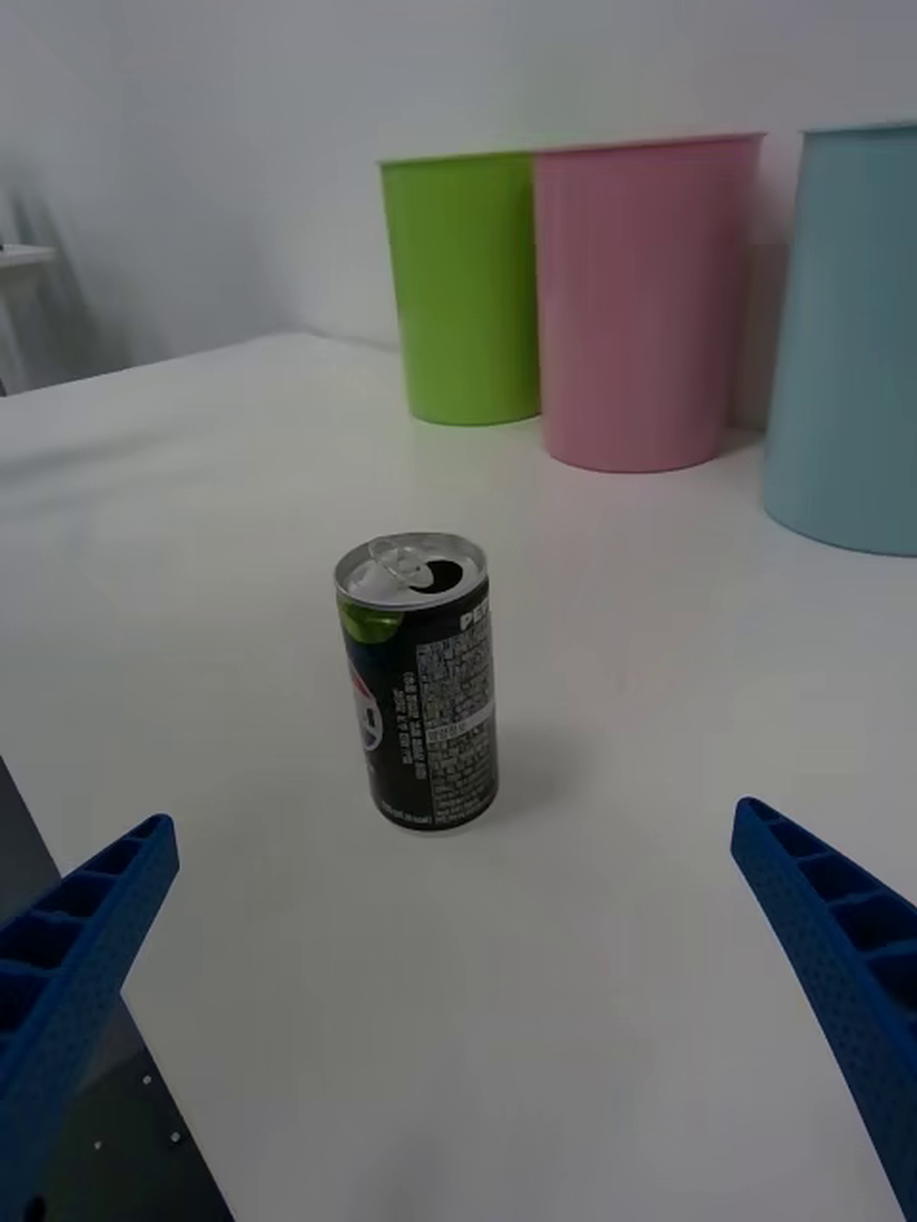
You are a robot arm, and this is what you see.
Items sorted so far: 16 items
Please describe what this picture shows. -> An opened, dark-coloured drink can stands on a white surface between two blue gripper fingers, with green, pink and blue bins behind it.
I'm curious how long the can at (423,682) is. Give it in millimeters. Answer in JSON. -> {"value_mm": 113}
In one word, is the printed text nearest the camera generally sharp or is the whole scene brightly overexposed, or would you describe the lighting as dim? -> Dim
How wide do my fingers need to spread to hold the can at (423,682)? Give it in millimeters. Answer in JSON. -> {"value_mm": 51}
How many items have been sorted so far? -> 16 items
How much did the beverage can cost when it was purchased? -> The purchase price of the can cannot be determined from the photo.
